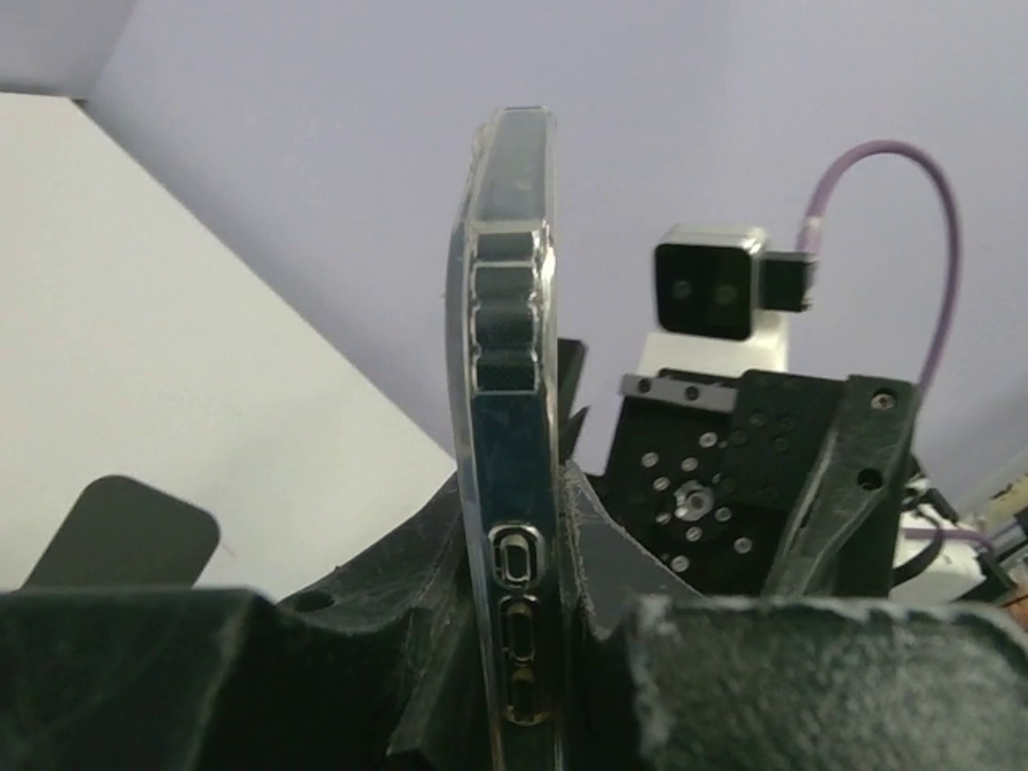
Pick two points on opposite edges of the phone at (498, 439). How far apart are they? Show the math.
Physical span: about 1.1 cm
Edges: (458, 442), (558, 437)
Apparent span = sqrt((558 - 458)^2 + (442 - 437)^2) = 100 px
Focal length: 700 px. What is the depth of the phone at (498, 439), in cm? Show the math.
Distance from the camera = focal length * physical span / apparent span = 700 * 1.1 / 100 = 7.7 cm
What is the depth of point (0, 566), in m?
0.39
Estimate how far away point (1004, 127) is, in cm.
64.6
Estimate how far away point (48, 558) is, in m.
0.33
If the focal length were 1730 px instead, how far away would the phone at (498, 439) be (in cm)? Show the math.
Distance from the camera = focal length * physical span / apparent span = 1730 * 1.1 / 100 = 19.0 cm
